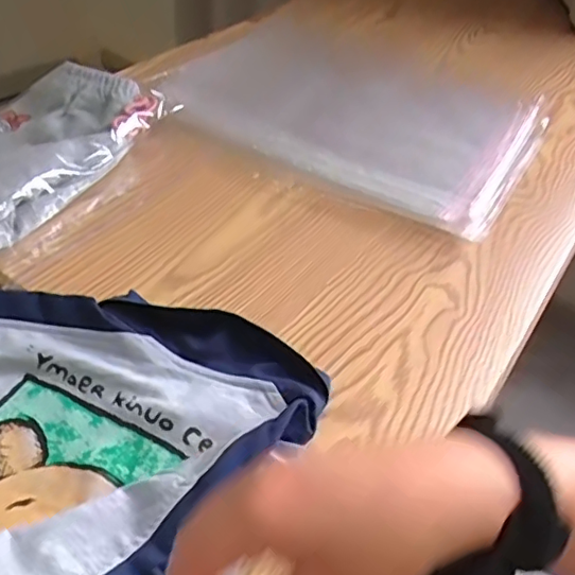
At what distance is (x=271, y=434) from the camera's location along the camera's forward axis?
15.53 inches

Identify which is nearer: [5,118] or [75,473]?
[75,473]

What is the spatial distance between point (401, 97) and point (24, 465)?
61.7 centimetres

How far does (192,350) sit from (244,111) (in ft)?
1.232

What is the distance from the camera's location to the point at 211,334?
0.464 m

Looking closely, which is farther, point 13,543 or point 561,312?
point 561,312

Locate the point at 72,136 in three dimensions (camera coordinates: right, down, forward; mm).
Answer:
(-217, -153, 605)

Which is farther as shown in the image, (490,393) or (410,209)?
(410,209)

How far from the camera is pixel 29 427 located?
1.348ft

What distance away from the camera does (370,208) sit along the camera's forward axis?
0.613 m

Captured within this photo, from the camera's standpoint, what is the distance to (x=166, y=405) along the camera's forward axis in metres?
0.415

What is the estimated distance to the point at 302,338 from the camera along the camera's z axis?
49.4 cm

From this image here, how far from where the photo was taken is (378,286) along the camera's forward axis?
21.40 inches

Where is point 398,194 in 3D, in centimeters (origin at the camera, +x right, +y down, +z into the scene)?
(11.5, -9.7, 62.2)

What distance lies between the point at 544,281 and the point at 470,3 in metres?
0.888

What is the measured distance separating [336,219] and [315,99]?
0.226 metres

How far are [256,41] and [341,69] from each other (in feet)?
0.450

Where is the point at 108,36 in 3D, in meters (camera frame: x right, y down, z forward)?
(-0.662, -0.929, 2.213)

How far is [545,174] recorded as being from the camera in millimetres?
714

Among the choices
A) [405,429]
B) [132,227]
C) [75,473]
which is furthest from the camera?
[132,227]

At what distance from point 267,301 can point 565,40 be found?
78.4 cm

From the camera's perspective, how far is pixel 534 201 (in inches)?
26.96

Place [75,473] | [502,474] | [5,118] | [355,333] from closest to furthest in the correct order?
[502,474], [75,473], [355,333], [5,118]
